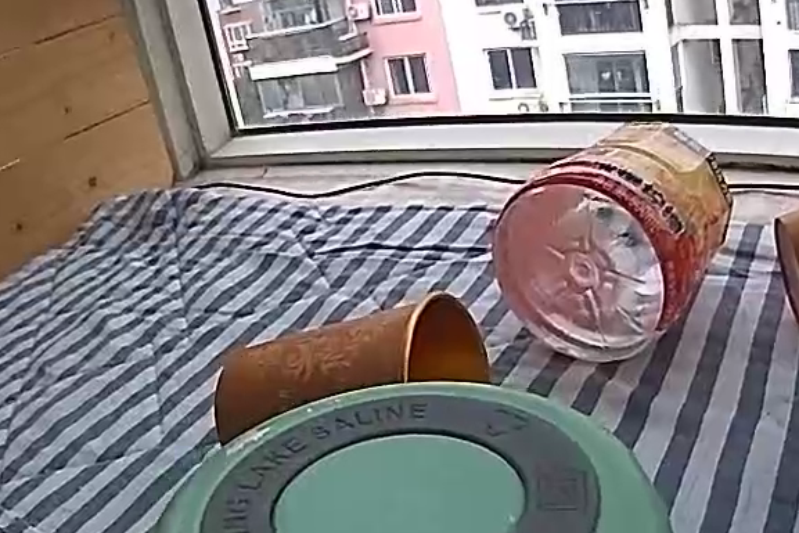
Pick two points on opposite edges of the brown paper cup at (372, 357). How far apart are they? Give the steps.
Actual span ~ 10.0 cm
Edges: (214, 394), (479, 333)
Span in pixels = sqrt((479 - 214)**2 + (394 - 333)**2) = 272 px
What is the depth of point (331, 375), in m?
0.281
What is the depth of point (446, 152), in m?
0.686
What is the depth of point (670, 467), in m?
0.291
